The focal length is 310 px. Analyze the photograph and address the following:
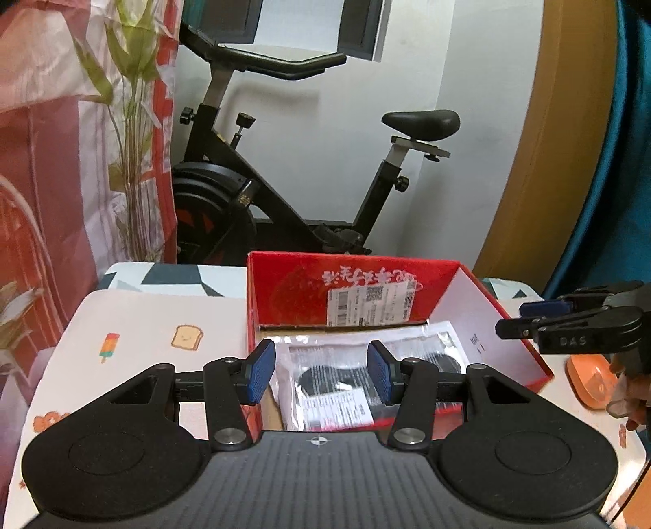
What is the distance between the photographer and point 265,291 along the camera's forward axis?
37.6 centimetres

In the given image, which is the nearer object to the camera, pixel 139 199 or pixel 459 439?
pixel 459 439

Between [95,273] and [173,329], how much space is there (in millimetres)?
200

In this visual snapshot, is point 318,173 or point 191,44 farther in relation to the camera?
point 318,173

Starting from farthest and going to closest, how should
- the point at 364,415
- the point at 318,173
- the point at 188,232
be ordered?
1. the point at 318,173
2. the point at 188,232
3. the point at 364,415

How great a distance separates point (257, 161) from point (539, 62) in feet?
3.348

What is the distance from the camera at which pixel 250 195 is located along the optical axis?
88.1cm

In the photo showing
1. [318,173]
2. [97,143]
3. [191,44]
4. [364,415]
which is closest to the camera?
[364,415]

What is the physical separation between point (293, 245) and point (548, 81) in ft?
3.024

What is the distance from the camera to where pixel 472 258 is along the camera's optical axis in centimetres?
84.5

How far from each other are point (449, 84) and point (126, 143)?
3.617 feet

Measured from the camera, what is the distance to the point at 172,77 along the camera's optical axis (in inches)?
22.04

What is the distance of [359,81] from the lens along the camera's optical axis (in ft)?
3.191

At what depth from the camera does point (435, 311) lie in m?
0.456

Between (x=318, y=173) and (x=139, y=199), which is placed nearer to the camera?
(x=139, y=199)

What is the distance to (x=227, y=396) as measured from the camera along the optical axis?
7.4 cm

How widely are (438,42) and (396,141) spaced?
1.857ft

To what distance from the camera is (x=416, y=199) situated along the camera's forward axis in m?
1.233

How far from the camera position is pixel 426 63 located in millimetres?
936

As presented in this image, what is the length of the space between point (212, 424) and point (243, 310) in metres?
0.401

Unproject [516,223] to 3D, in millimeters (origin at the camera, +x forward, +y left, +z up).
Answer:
(675, -519, 133)

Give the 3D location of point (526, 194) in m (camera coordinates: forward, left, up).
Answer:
(0.629, -0.528, 0.203)

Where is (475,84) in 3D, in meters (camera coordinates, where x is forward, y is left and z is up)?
(0.779, -0.523, 0.641)
